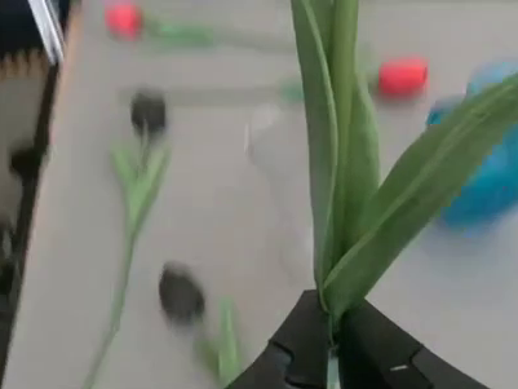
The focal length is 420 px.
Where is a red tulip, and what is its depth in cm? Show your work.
Pixel: (124, 18)
Opposite edges: (106, 21), (141, 21)
Span in pixels = 141 − 106 = 35 px
Actual span ≈ 4.4 cm
Depth = focal length × actual span / span in pixels = 420 × 4.4 / 35 = 52.8 cm
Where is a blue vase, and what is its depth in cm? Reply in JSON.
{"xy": [516, 169], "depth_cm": 25.5}
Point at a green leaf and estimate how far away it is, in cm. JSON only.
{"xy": [438, 163], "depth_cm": 9.0}
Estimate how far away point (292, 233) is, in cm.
36.4
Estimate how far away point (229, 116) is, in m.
0.432
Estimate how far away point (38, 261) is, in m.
0.386
